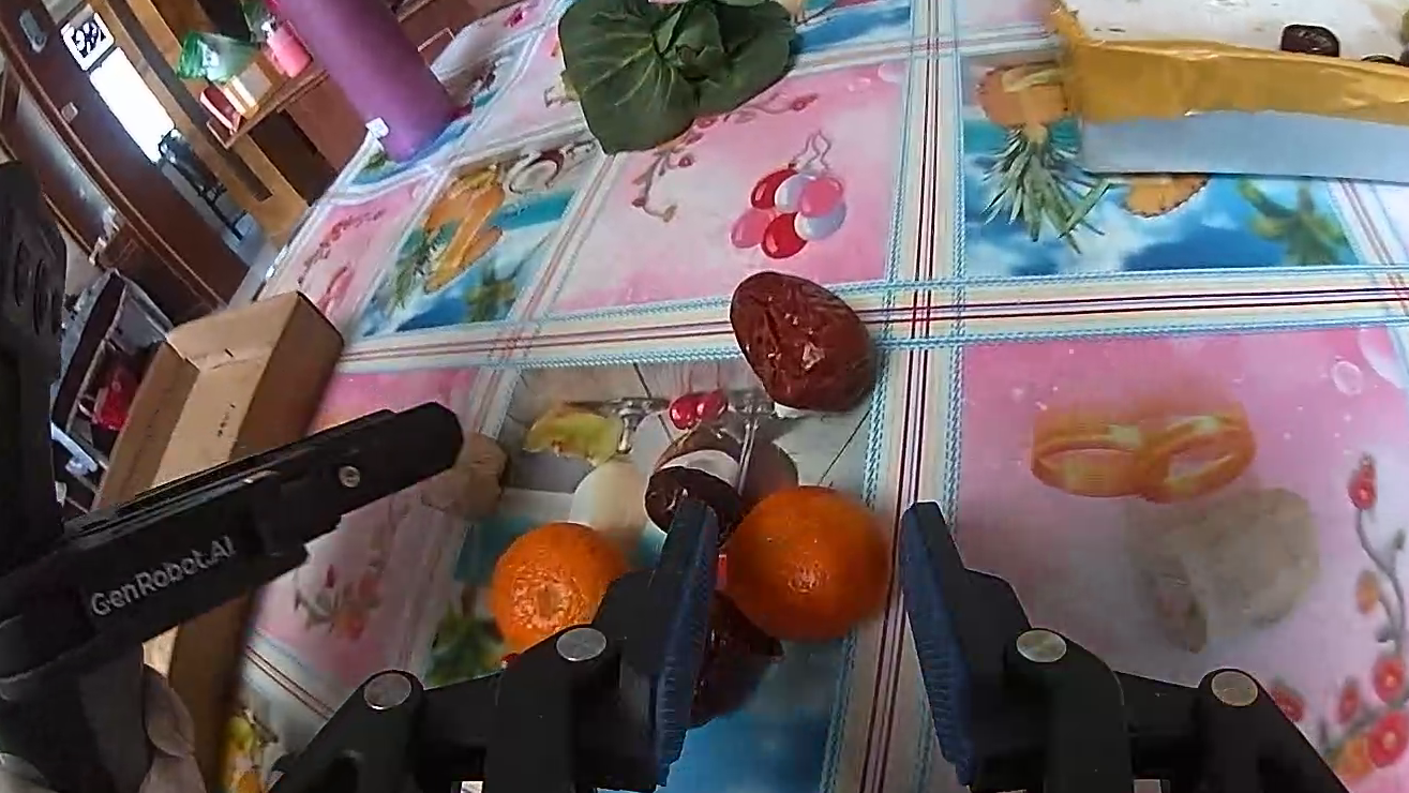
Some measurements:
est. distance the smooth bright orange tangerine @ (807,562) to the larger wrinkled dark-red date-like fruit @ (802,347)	5 cm
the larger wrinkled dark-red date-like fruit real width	3 cm
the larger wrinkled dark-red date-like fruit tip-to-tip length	4 cm
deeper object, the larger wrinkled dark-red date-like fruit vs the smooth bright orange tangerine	The larger wrinkled dark-red date-like fruit
